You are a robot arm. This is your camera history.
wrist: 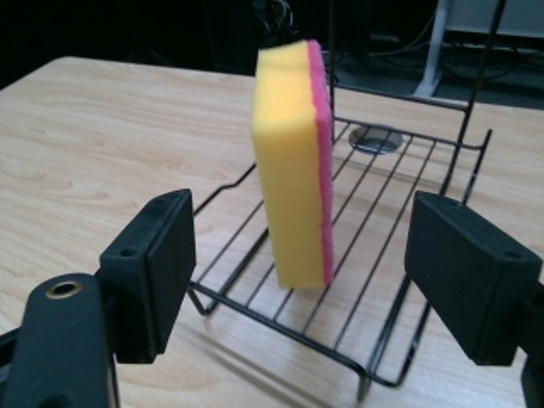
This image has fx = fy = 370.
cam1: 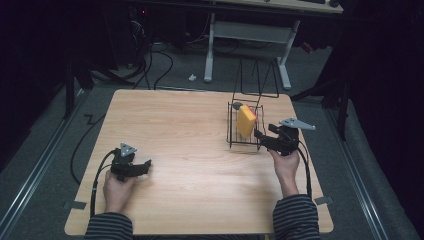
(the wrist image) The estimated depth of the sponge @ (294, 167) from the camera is 14.5 cm.
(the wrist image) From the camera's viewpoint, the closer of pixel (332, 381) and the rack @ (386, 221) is pixel (332, 381).
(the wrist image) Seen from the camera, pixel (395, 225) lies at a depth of 27.2 cm.
